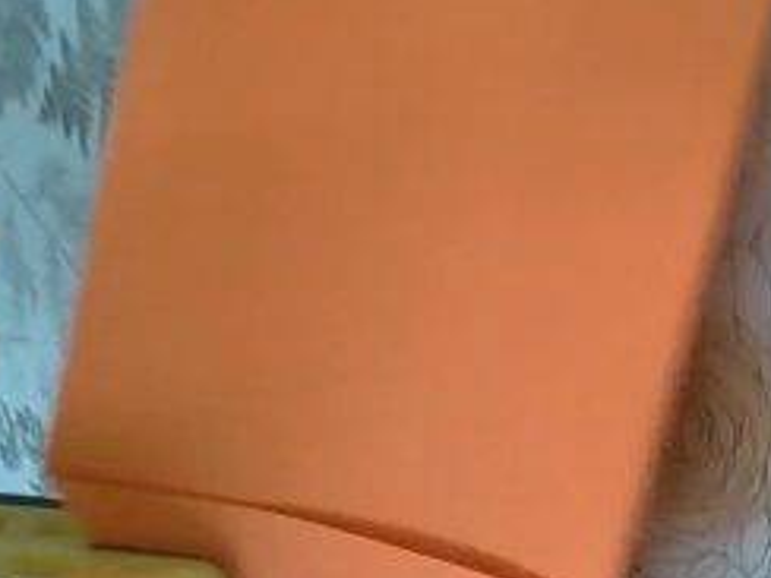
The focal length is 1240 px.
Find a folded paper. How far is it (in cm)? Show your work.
Location: (424, 203)
Edge pixels: (63, 372), (639, 520)
Apparent size = √((639 − 63)² + (520 − 372)²) = 595 px
Physical size ≈ 9.4 cm
Depth = focal length × physical size ÷ apparent size = 1240 × 9.4 ÷ 595 = 19.6 cm
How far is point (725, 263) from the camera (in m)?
0.22
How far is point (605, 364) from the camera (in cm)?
18.4
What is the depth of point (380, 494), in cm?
19.3
